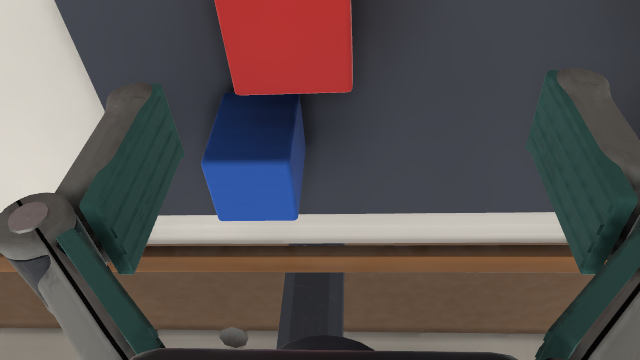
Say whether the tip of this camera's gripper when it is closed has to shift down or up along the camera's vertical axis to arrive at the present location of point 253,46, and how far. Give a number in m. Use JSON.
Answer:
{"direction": "up", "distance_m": 0.030}

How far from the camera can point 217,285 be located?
1721mm

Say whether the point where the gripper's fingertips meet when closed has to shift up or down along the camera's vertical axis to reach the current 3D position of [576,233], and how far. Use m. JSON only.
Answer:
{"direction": "down", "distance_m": 0.030}

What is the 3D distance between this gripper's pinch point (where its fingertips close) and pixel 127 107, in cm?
5.6

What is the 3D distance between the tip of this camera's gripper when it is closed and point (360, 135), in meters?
0.11

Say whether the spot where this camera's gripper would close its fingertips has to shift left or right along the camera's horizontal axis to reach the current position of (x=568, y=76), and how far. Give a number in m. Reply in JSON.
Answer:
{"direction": "right", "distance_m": 0.050}

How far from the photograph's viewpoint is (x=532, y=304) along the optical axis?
170.6cm

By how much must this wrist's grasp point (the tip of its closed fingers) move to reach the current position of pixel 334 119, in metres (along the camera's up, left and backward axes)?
(0.011, 0.001, -0.107)

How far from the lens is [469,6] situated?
0.653 feet

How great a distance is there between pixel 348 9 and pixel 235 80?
0.05m

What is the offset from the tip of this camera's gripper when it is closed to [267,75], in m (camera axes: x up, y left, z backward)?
(0.021, 0.028, -0.052)

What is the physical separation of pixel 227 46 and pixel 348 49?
0.143ft

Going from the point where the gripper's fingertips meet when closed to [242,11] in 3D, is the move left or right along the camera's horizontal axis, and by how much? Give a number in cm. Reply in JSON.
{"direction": "left", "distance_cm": 3.4}

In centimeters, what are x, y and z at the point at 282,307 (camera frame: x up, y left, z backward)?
(-18.6, 5.5, -73.2)

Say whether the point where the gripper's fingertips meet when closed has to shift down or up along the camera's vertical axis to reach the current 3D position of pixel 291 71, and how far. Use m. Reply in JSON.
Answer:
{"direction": "up", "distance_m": 0.022}

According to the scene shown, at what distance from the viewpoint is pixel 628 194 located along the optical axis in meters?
0.09

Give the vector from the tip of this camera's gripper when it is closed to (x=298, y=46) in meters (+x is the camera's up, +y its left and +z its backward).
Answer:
(0.029, 0.016, -0.043)

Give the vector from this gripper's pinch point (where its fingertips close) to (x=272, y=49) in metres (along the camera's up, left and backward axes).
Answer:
(0.029, 0.025, -0.045)

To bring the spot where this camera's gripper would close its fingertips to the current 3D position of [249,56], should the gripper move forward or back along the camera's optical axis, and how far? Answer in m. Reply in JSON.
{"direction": "forward", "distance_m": 0.047}

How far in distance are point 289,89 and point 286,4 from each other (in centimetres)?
3.4
